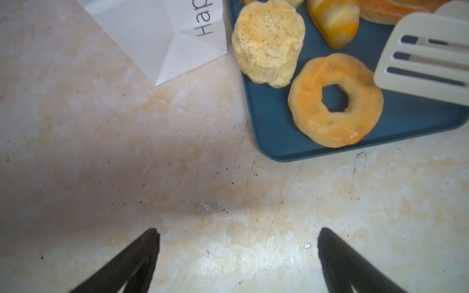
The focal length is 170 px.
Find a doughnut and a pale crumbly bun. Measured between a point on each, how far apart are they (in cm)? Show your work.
Doughnut: at (334, 129), depth: about 18.3 cm
Pale crumbly bun: at (267, 37), depth: about 17.7 cm
Difference across the image: about 11.9 cm
Depth difference = 18.3 - 17.7 = 0.6 cm
Distance = sqrt(difference across the image^2 + depth difference^2) = sqrt(11.9^2 + 0.6^2) = 11.9 cm
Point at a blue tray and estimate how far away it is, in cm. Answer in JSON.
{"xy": [414, 116], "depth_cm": 21.0}
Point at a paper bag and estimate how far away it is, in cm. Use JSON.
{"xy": [170, 35], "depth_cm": 17.1}
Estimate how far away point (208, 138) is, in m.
0.216
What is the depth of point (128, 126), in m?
0.222
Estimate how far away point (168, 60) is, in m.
0.199
